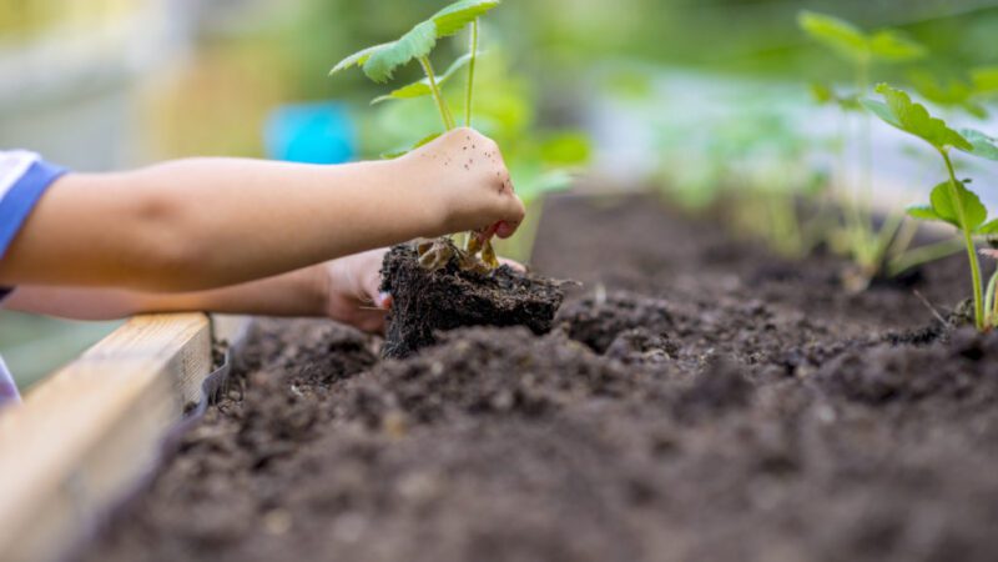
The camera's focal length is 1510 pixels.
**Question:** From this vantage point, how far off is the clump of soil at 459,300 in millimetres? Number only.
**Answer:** 797

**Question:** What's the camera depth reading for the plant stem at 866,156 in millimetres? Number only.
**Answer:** 1276

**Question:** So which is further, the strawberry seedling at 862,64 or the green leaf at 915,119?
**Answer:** strawberry seedling

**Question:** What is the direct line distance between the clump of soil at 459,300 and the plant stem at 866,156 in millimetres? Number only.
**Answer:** 594

